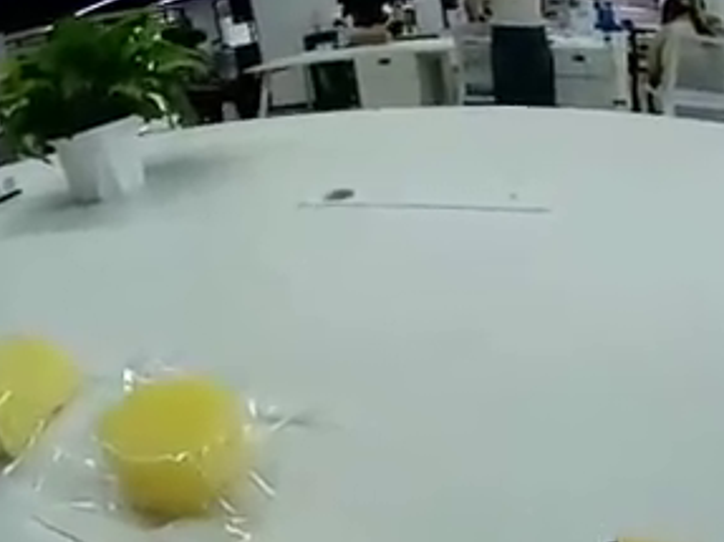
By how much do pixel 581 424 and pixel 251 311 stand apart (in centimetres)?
27.3

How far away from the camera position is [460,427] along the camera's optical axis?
29.2cm

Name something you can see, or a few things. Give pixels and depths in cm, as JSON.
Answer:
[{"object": "round block", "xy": [172, 442], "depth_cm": 24.6}, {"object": "potted plant", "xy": [84, 104], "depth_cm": 73.1}, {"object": "square block", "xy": [6, 392], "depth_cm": 29.4}, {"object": "white table", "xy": [538, 381], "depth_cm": 31.7}]

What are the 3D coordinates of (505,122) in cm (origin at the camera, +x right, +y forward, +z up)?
(27.3, 94.6, 27.9)

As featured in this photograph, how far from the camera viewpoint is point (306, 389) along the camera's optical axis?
33.6 centimetres

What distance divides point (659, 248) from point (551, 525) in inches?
13.20

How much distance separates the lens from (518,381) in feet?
1.048

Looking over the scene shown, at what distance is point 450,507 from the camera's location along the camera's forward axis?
0.241m

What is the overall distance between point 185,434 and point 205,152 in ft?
2.828

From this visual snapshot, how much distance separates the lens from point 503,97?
2712 millimetres

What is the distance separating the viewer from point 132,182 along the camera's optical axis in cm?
85.0

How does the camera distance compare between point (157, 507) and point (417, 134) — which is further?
point (417, 134)

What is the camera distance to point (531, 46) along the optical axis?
2.527 meters

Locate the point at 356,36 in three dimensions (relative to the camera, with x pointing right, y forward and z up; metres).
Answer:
(0.005, 3.853, 1.825)

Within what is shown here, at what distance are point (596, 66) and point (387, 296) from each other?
2.940m

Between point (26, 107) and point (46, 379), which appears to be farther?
point (26, 107)

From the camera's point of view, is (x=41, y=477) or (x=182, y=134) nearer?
(x=41, y=477)

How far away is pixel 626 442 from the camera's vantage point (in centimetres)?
26.2
